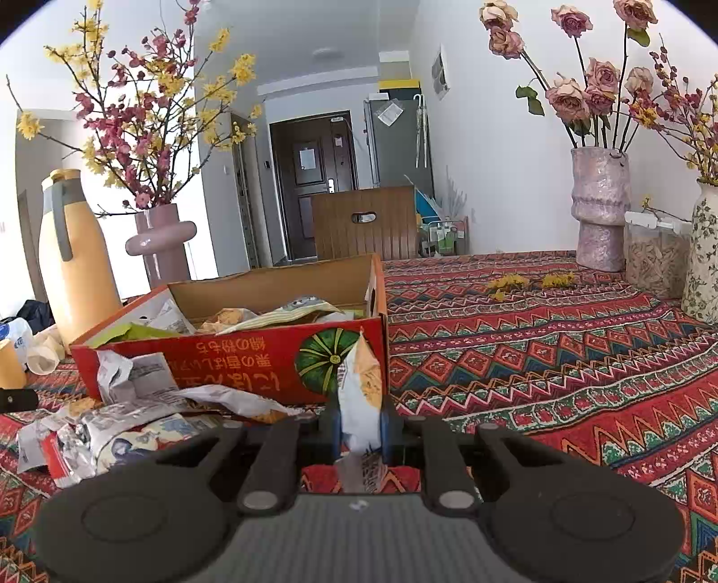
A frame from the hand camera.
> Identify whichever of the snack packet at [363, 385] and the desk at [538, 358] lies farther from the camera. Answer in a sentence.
In this photo, of the snack packet at [363, 385] and the desk at [538, 358], the more distant one is the desk.
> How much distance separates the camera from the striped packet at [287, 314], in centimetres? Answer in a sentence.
Measured from the camera, the striped packet at [287, 314] is 23.8 cm away.
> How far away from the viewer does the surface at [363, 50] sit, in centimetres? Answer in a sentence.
The estimated depth of the surface at [363, 50] from the camera is 284.0 cm.
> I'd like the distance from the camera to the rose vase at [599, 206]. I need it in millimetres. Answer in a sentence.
The camera sees the rose vase at [599, 206] at a depth of 465 mm.
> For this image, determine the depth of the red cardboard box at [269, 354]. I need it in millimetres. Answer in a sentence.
Along the camera's viewing axis, the red cardboard box at [269, 354] is 235 mm out.
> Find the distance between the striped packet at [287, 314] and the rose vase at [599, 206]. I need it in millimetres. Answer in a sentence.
distance from the striped packet at [287, 314] to the rose vase at [599, 206] is roughly 576 mm
